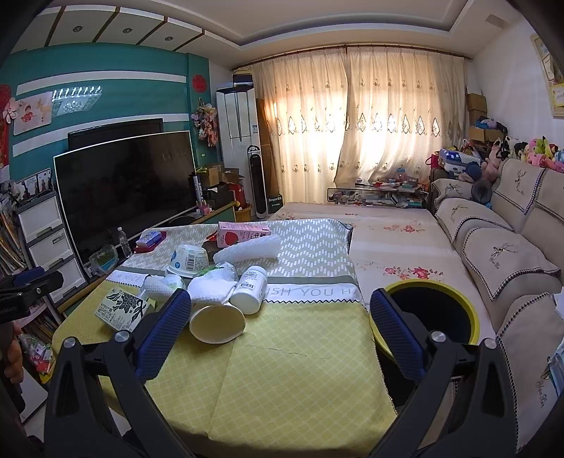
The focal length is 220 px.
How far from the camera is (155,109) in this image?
68.28 inches

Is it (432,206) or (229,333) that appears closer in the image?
(229,333)

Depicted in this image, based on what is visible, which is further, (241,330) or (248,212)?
(248,212)

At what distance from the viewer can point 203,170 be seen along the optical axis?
215.2cm

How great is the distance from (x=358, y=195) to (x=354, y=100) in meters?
1.26

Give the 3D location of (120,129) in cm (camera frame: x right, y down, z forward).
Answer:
(-138.2, -87.8, 133.4)

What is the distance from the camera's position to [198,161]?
242.4 centimetres

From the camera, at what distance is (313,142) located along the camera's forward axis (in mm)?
2739

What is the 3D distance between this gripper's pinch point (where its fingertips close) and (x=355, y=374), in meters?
0.18

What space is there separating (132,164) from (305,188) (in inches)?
88.04

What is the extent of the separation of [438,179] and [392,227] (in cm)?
77.1

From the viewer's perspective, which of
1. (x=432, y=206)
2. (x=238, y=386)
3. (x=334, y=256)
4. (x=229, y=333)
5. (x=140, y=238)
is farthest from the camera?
(x=432, y=206)

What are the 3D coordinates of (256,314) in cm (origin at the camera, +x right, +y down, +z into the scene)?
(-3.8, 13.1, 32.0)

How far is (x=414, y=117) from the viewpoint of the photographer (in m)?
2.08

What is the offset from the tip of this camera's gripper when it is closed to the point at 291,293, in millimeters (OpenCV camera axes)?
(18, 71, 234)

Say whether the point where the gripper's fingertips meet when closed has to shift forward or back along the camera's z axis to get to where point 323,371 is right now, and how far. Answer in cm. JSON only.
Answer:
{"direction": "forward", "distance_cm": 8.7}

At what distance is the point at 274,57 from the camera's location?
2357 mm

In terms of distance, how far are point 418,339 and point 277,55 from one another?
11.138 feet

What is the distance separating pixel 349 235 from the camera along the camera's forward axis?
61.3 centimetres

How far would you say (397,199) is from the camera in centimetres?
226.0

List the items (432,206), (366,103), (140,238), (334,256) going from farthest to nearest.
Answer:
(366,103) → (432,206) → (140,238) → (334,256)

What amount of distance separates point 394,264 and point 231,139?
7.633ft

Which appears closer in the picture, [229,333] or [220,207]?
[229,333]

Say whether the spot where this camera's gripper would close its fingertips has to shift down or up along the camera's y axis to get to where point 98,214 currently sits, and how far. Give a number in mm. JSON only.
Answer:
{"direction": "up", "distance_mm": 159}

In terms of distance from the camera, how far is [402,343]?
0.229ft

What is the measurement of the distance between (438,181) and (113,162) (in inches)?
116.64

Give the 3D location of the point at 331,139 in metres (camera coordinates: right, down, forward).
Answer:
(0.686, -1.216, 2.645)
